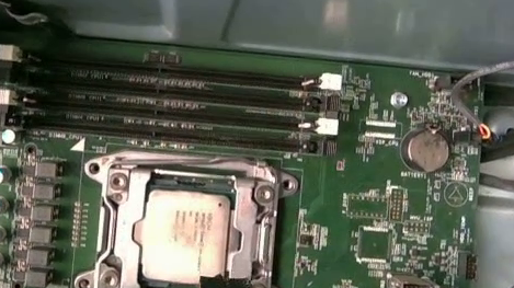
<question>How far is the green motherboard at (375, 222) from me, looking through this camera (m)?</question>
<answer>Close to 0.212 meters.</answer>
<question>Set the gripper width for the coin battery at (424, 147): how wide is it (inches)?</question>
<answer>0.9 inches, roughly.</answer>
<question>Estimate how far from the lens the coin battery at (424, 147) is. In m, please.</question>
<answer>Estimated at 0.208 meters.</answer>
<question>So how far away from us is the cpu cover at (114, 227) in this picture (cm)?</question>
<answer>Approximately 20.4 centimeters.</answer>
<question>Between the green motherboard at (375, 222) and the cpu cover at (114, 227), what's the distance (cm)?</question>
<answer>About 12.7 centimeters.</answer>
